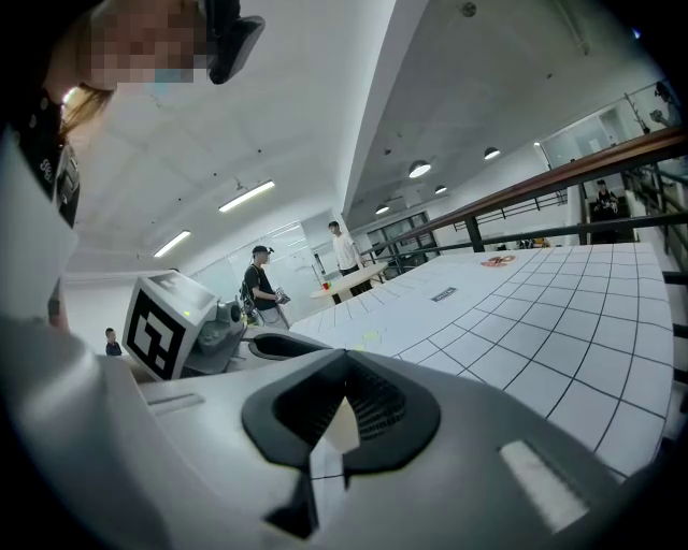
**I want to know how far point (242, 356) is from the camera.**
0.12 metres

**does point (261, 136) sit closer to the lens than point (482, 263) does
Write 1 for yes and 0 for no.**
0

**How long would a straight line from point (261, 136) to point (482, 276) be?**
3.72 metres

